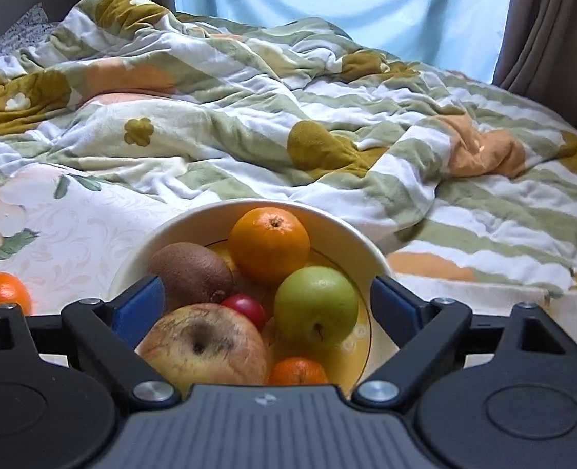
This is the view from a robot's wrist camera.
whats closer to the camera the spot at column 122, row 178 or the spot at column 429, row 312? The spot at column 429, row 312.
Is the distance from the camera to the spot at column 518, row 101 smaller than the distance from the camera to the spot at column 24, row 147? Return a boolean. False
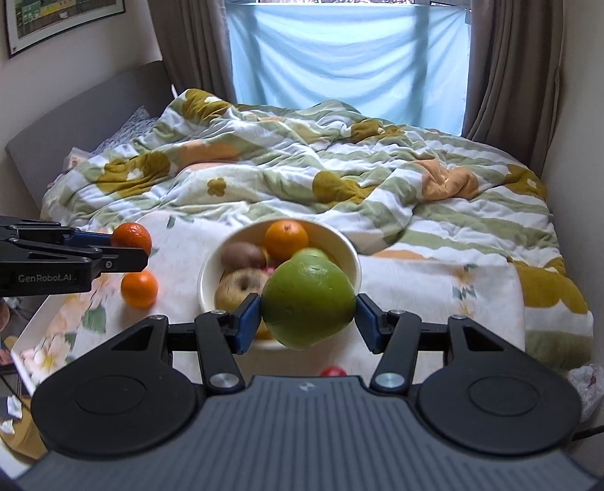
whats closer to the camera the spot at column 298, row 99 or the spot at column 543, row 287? The spot at column 543, row 287.
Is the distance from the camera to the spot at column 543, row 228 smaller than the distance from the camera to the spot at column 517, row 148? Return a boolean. True
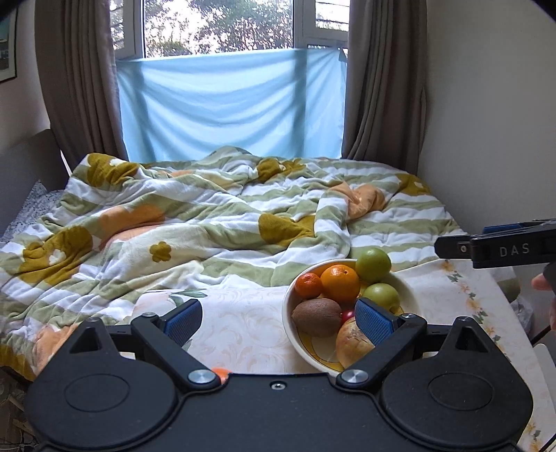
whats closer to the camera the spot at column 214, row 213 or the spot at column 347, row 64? The spot at column 214, row 213.
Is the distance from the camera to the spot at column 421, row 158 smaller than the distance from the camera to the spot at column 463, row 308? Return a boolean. False
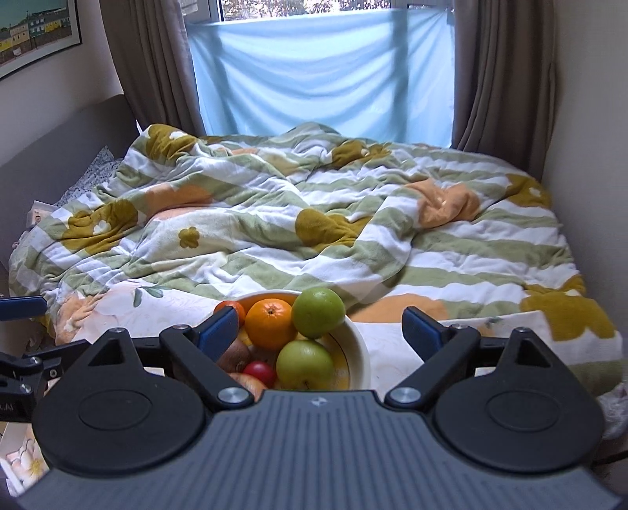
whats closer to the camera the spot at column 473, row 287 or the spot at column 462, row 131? The spot at column 473, row 287.
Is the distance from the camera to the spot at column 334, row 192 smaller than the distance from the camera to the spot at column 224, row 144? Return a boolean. True
